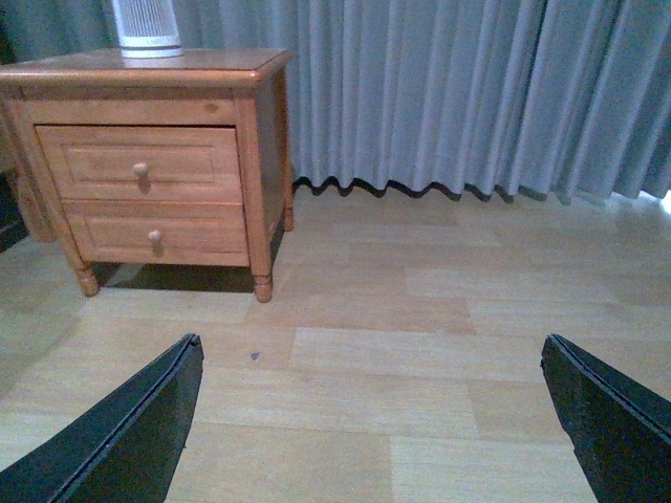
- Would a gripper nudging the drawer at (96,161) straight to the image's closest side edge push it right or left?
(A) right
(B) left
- (B) left
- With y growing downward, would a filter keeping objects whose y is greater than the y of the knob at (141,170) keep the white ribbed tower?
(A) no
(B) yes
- (A) no
